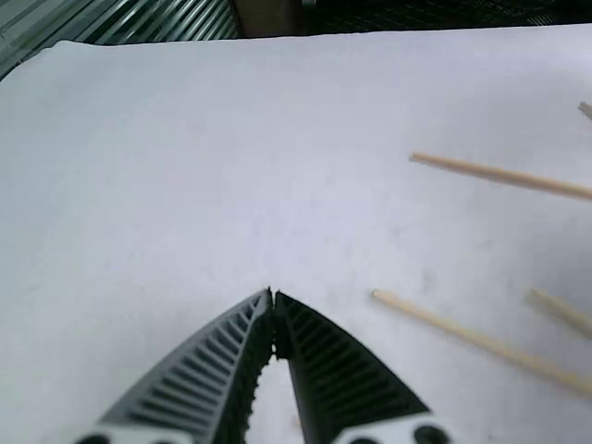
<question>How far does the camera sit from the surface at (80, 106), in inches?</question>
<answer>approx. 17 in</answer>
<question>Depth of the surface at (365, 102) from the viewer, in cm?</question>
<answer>approx. 36 cm</answer>
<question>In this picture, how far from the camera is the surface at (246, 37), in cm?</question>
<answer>approx. 108 cm</answer>
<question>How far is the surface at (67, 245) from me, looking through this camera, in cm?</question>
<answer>approx. 31 cm</answer>
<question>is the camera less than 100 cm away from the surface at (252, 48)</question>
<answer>yes</answer>
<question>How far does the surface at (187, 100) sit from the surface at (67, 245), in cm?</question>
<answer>approx. 18 cm</answer>
